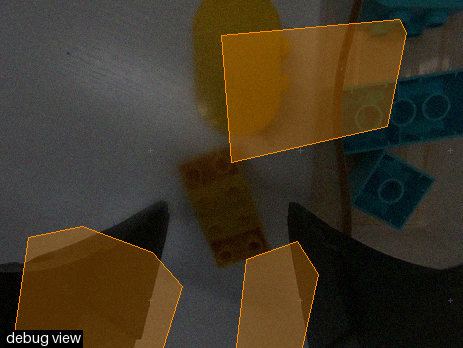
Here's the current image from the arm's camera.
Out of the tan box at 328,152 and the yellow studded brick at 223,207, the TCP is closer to the yellow studded brick.
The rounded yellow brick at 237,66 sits 7.0cm from the gripper's fingertips.
